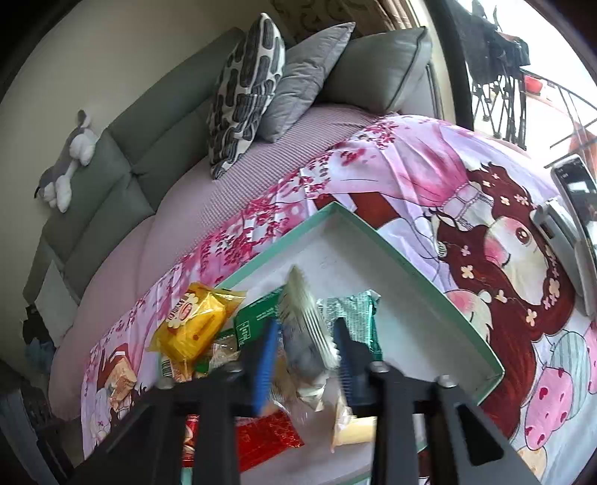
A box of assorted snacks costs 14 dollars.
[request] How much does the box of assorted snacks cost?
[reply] 14 dollars
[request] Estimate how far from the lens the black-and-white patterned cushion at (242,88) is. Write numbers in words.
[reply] Fifteen inches
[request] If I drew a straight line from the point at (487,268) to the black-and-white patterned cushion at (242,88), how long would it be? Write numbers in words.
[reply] Twenty-one inches
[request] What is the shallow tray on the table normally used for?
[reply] It is normally used for holding or carrying small items such as snacks.
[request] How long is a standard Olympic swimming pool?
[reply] A standard Olympic swimming pool is 50 metres long.
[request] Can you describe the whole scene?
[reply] A tray holding several shiny packets sits on a table covered with a pink floral cloth printed with cartoon characters, and black gripper fingers reach in from the bottom. Behind it is a grey and pink sofa with several cushions and a grey and white plush toy on its back. Bright daylight comes in at the top right, where a metal railing can be seen.
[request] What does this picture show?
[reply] A black gripper reaches over a tray of small colourful packets on a table with a pink cartoon-print cloth, with a sofa behind it.
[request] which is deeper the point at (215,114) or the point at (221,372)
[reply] The point at (215,114)
